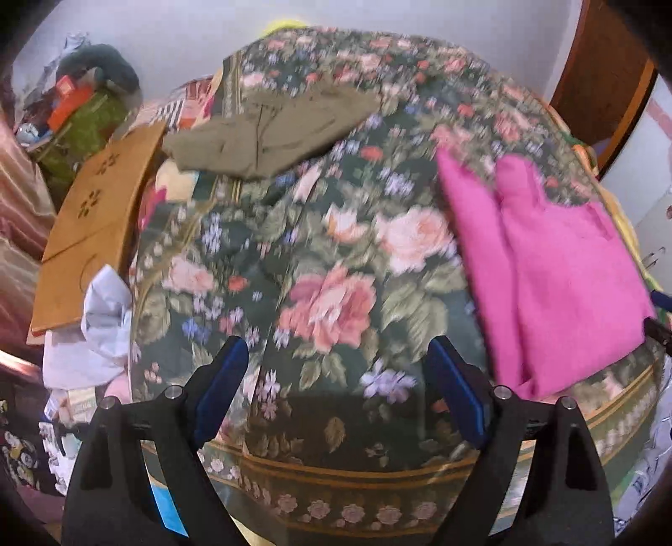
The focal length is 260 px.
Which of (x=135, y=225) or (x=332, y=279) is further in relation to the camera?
(x=135, y=225)

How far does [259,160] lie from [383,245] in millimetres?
257

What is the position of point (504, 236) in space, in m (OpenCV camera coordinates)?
(0.110, -0.022, 0.144)

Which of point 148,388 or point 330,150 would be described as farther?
point 330,150

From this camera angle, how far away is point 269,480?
0.110 meters

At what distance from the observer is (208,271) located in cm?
24.7

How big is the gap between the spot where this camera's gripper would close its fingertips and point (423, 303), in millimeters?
54

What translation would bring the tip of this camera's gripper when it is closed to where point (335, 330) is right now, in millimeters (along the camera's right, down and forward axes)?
(-1, 0, 16)

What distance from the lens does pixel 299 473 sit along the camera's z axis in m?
0.106

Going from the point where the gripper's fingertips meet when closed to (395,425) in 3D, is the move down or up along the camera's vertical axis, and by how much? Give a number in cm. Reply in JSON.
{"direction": "down", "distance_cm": 4.0}

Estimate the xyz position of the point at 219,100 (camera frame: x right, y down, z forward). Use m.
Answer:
(-0.242, -0.349, 0.404)

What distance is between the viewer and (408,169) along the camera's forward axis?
219mm

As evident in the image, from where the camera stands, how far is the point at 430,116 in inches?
10.79

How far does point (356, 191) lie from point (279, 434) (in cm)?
19.3

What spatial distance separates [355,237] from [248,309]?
4.47 inches

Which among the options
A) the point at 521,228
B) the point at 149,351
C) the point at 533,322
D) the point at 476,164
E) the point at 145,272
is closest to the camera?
the point at 533,322

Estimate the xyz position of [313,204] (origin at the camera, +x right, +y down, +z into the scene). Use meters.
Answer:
(-0.020, -0.054, 0.206)

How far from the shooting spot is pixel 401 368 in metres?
0.125

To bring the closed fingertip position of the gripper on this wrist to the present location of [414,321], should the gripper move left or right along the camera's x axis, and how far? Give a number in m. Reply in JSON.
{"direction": "right", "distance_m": 0.043}

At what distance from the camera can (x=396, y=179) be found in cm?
21.4

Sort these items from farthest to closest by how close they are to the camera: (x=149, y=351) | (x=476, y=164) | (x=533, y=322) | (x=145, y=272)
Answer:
(x=476, y=164)
(x=145, y=272)
(x=149, y=351)
(x=533, y=322)

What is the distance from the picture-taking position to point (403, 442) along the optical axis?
9.9 centimetres

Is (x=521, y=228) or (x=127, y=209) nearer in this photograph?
(x=521, y=228)

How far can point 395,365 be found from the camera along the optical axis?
0.127 meters

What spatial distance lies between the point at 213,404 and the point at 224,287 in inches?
7.47

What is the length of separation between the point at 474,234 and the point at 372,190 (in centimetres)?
10.2

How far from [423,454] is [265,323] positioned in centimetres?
16.1
